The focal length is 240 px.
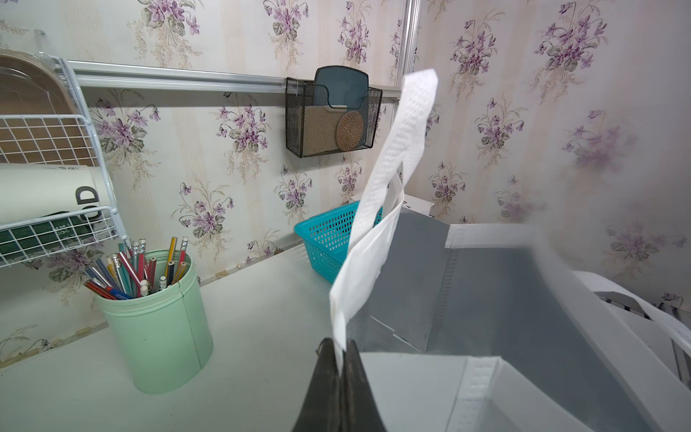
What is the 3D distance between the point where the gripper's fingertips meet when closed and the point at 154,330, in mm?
319

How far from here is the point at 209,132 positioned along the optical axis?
498 millimetres

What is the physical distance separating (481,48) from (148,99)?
810mm

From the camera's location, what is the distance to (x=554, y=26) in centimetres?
56.5

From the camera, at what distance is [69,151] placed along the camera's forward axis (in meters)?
0.282

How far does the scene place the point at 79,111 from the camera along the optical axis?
0.278m

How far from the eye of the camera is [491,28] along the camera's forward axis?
65.0 centimetres

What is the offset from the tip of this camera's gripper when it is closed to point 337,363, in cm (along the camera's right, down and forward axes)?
(-0.2, -0.3, -1.4)

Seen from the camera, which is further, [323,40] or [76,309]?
[323,40]

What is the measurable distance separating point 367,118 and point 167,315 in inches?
23.14

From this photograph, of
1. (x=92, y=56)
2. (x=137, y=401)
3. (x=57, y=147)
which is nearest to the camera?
(x=57, y=147)

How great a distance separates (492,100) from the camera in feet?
2.246

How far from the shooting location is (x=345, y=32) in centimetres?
64.8

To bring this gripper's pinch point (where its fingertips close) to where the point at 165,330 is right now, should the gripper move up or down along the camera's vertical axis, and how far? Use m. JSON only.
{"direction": "down", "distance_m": 0.089}

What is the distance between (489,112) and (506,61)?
119 millimetres

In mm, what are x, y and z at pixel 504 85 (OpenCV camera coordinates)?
(445, -324, 657)

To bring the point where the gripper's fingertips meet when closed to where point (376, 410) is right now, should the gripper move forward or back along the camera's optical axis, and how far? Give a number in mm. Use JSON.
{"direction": "back", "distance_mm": 33}

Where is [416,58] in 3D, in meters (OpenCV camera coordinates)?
(0.252, -0.483, 0.805)

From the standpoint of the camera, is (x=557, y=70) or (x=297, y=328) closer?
(x=297, y=328)

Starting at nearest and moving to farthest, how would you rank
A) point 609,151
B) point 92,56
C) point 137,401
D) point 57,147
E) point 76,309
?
point 57,147
point 137,401
point 92,56
point 76,309
point 609,151

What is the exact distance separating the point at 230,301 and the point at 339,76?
0.519m

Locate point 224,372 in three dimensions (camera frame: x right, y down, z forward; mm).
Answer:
(-176, 225, 366)

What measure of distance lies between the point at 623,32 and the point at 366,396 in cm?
82.2

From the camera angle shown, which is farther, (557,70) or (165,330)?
(557,70)

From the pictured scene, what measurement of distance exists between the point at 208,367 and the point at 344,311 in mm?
392

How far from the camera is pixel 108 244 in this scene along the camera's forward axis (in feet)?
1.430

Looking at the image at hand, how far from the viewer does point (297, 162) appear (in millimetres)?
666
